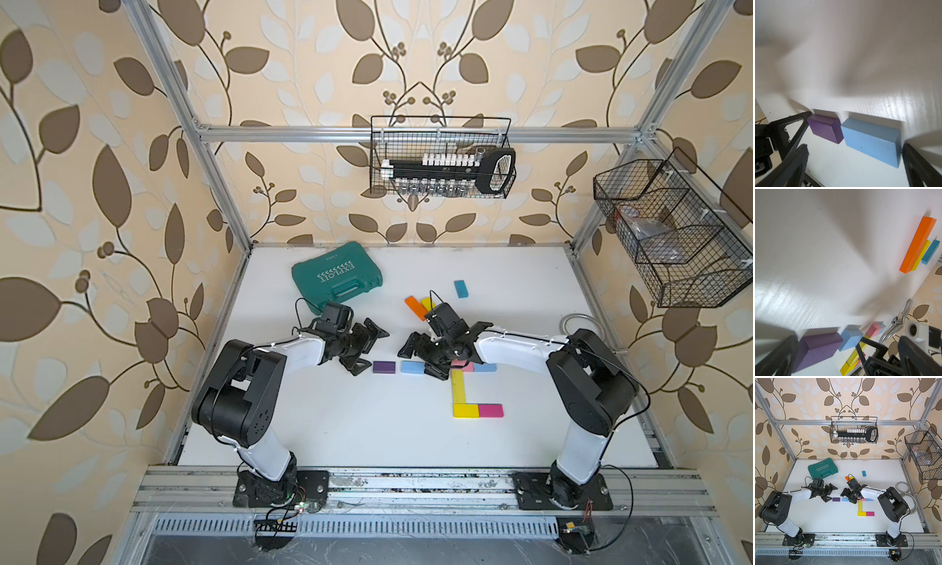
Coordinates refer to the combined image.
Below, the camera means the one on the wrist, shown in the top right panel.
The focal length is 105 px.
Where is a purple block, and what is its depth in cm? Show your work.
Position in the image: (826, 128)
Opposite edges: (821, 137), (830, 116)
Size in the image = √((830 − 821)² + (137 − 116)²) = 23 px
Actual size ≈ 3.2 cm
Depth = focal length × actual size / size in the image = 105 × 3.2 / 23 = 14.6 cm
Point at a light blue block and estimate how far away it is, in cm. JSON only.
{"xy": [871, 142], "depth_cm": 9.4}
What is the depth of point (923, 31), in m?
0.06
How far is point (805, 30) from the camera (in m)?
0.11
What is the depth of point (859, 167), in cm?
15.1
